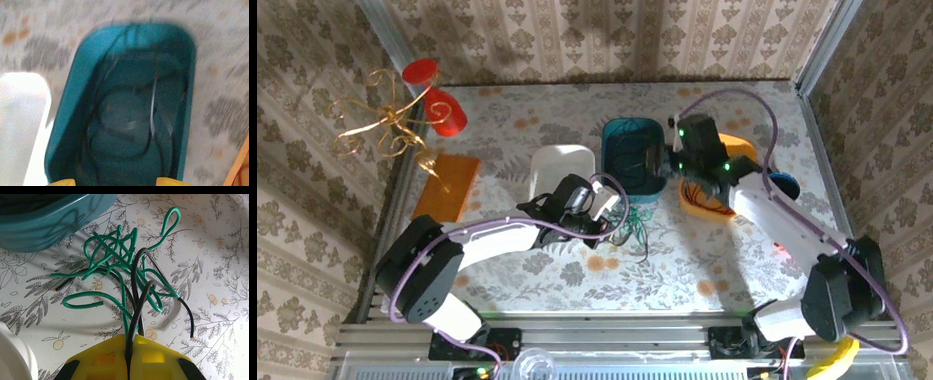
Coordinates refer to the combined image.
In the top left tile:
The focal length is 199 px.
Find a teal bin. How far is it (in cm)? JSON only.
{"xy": [71, 118], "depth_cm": 28.3}
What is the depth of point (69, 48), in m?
0.39
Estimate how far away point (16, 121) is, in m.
0.36
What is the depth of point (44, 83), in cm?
29.4
